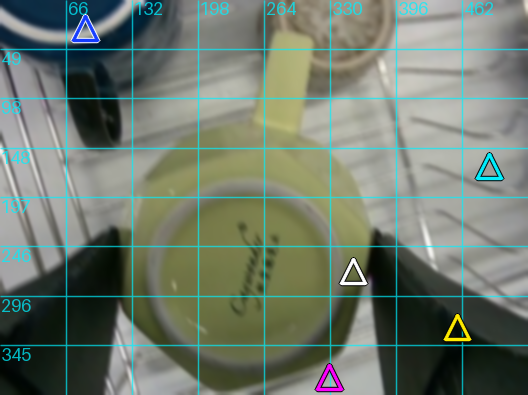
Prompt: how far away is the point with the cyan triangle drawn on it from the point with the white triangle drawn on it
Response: 9.8 inches

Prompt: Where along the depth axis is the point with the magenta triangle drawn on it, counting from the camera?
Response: 12.7 inches

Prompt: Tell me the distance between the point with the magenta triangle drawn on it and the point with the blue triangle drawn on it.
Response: 10.1 inches

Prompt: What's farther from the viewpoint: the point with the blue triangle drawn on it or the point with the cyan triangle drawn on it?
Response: the point with the cyan triangle drawn on it

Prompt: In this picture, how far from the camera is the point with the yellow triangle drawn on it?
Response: 3.1 inches

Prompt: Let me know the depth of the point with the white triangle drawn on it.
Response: 4.9 inches

